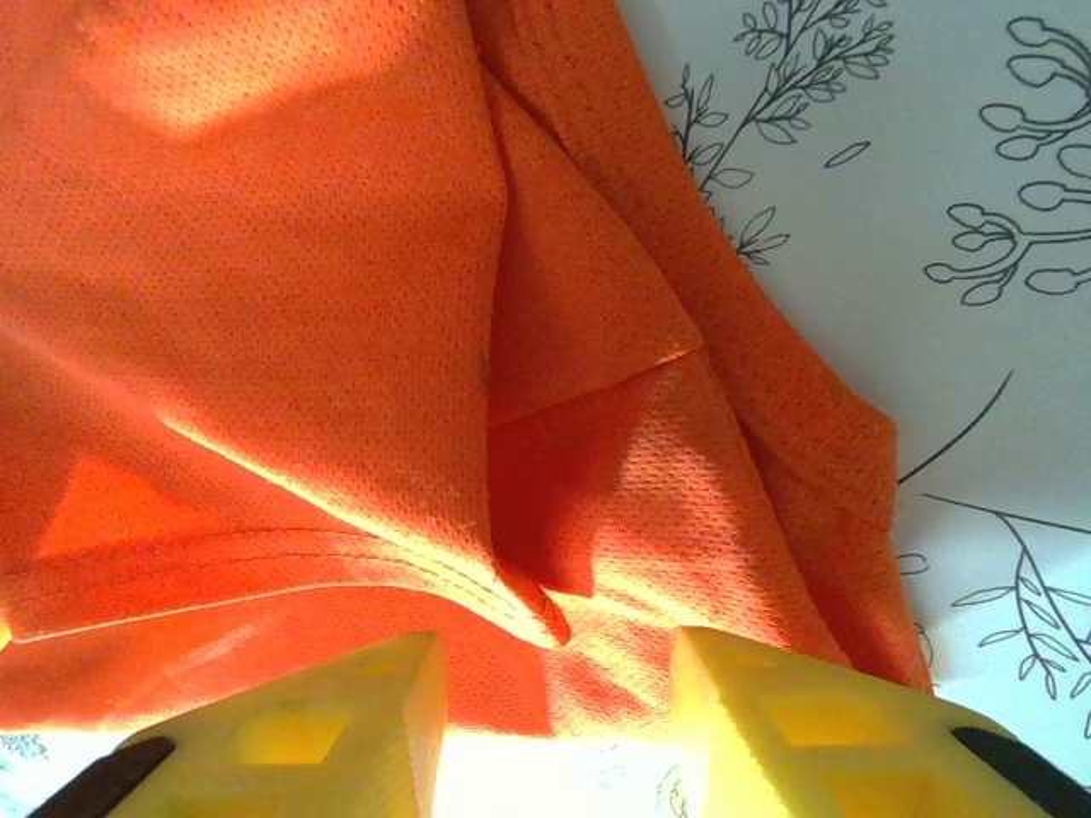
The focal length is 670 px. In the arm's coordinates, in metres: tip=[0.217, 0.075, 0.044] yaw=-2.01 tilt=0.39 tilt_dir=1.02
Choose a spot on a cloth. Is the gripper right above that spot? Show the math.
Cloth: at (387, 333)
Going straight down, the gripper lands at: (600, 583)
Error right in the image ≈ -0.034 m
Error up in the image ≈ 0.040 m
Image right, in the arm's axes = (cos(yaw), sin(yaw)) = (cos(-2.01), sin(-2.01)) = (-0.425, -0.905)
Image up, in the arm's axes = (-sin(yaw), cos(yaw)) = (0.905, -0.425)
Move = error right × image right + error up × image up = -0.034 × (-0.425, -0.905) + 0.040 × (0.905, -0.425) = (0.051, 0.014) m
Goal = tip + move = (0.217, 0.075) + (0.051, 0.014) = (0.268, 0.089) m
Length of the move = √(0.051² + 0.014²) = 0.053 m
Lined up (within 0.02 m)? 0.053 ≥ 0.02, so no
